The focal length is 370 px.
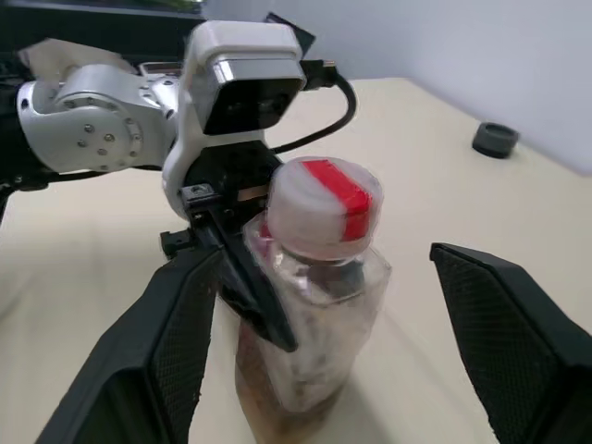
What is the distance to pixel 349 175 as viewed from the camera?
0.138 m

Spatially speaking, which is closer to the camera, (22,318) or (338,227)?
(338,227)

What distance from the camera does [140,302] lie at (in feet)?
0.227

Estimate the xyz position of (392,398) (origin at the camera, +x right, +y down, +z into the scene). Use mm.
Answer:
(70, 121, 252)

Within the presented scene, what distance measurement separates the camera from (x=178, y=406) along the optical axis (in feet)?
0.217

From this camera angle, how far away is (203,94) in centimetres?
16.4

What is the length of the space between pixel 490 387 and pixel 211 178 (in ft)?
0.509

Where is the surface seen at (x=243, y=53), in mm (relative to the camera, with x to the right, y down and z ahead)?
(-20, -73, 155)

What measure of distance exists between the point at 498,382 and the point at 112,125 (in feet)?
0.788

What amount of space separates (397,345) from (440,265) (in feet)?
0.685

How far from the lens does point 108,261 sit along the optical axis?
331mm

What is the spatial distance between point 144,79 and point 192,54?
0.366 ft

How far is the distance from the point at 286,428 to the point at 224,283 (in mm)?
102

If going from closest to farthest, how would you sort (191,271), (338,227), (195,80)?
1. (191,271)
2. (338,227)
3. (195,80)

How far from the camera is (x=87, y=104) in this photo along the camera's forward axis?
223 mm

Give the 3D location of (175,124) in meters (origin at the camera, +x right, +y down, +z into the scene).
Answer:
(-0.073, -0.062, 0.229)

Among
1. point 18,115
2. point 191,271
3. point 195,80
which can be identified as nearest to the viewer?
point 191,271

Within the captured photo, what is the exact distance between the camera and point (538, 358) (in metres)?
0.061

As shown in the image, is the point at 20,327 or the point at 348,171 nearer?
the point at 348,171

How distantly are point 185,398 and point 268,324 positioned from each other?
0.073 metres

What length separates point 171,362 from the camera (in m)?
0.064

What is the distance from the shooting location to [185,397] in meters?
0.069

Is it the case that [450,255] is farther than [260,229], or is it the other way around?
[260,229]
